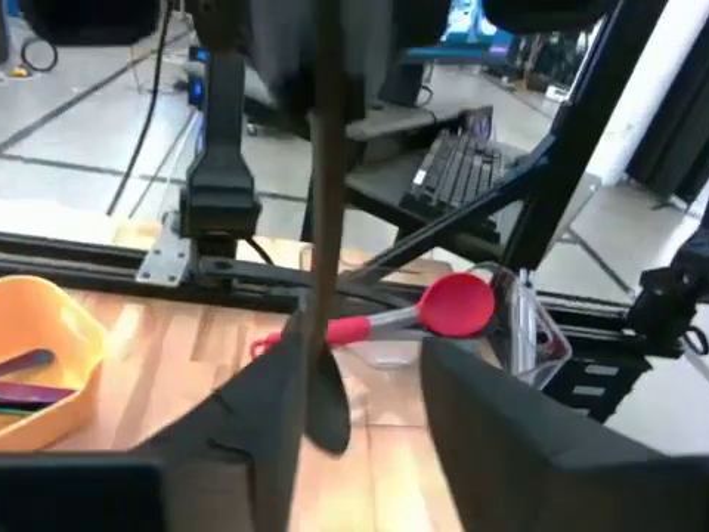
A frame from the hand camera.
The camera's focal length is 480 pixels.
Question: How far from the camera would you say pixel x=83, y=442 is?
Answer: 382 millimetres

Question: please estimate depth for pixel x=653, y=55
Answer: 3696 millimetres

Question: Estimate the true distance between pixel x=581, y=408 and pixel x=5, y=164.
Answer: 2762 millimetres

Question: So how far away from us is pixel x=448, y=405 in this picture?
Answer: 89 millimetres

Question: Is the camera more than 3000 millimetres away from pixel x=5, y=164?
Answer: No

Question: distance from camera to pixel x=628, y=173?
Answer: 4150 millimetres

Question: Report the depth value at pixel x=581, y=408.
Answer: 700 millimetres

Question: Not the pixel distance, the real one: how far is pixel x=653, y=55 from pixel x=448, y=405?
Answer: 4510 millimetres

